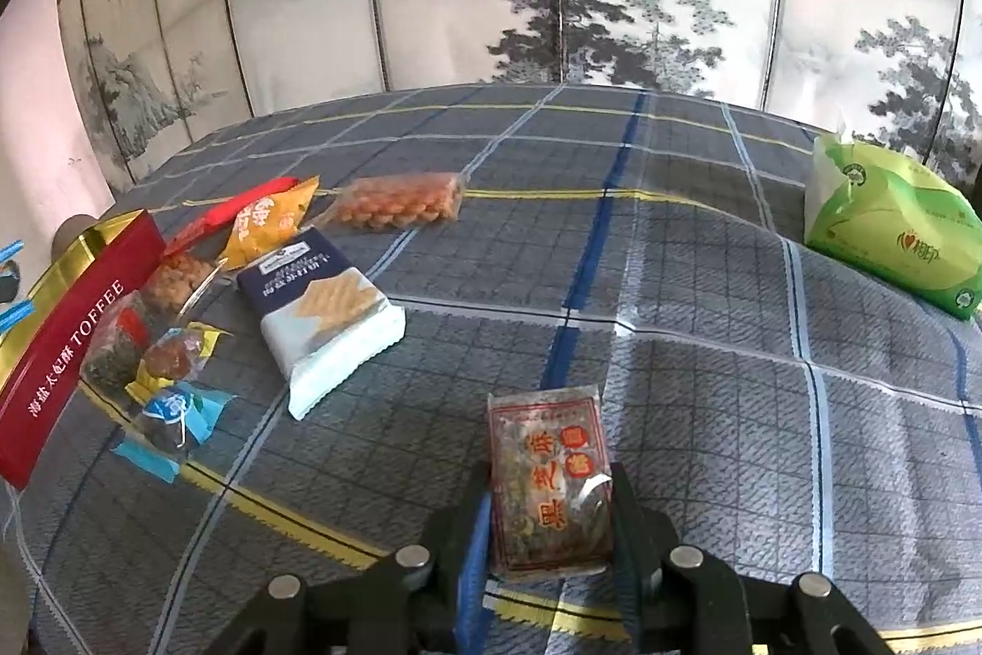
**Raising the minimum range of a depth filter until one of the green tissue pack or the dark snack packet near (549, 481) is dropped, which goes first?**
The dark snack packet

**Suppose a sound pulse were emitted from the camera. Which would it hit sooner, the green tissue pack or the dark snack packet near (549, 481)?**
The dark snack packet

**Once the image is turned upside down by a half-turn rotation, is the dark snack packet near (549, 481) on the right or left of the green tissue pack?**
Right

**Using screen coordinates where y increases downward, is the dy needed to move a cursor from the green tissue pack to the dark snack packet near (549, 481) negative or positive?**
Positive

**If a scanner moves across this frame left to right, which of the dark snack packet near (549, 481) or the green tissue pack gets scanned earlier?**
The dark snack packet

